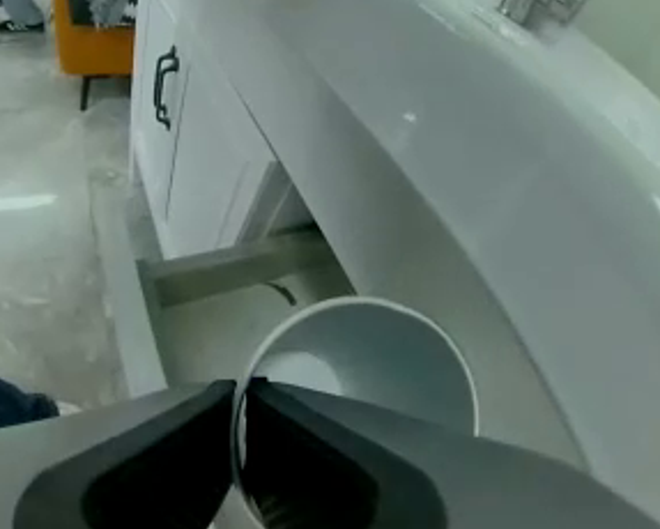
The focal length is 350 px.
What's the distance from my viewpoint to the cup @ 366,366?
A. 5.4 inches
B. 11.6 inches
A
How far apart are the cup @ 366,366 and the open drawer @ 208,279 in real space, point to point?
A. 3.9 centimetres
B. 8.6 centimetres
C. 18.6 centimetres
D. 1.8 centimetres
C
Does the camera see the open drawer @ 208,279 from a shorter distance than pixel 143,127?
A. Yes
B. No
A
